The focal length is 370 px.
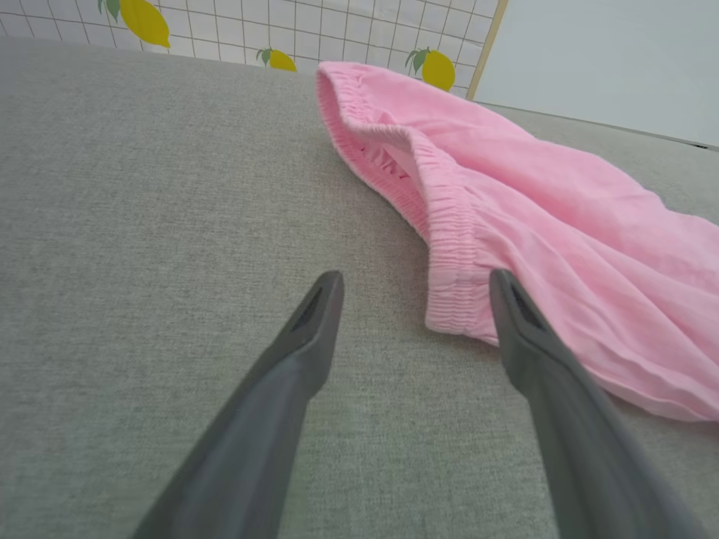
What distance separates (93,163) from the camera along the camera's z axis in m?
0.201

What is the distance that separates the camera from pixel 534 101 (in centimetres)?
97.5

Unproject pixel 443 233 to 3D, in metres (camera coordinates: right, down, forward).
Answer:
(0.034, -0.015, 0.145)

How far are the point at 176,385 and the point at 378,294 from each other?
86mm

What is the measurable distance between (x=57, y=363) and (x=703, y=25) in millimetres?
1384

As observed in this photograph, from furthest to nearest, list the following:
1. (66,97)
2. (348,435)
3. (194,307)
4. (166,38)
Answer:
1. (166,38)
2. (66,97)
3. (194,307)
4. (348,435)

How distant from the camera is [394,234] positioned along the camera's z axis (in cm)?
19.8

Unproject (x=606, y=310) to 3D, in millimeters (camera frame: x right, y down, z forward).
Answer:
(105, 18, 145)

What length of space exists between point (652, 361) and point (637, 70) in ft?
3.816

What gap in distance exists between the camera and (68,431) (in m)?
0.126

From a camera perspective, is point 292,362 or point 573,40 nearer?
point 292,362

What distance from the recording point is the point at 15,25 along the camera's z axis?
70.6 centimetres

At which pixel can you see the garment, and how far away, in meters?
[583, 225], 0.176 meters

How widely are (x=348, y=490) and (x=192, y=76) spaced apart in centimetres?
29.8

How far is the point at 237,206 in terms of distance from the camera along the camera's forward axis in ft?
0.637

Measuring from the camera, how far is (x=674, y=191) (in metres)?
0.290

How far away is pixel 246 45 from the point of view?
74.3cm

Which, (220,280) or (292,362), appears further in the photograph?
(220,280)
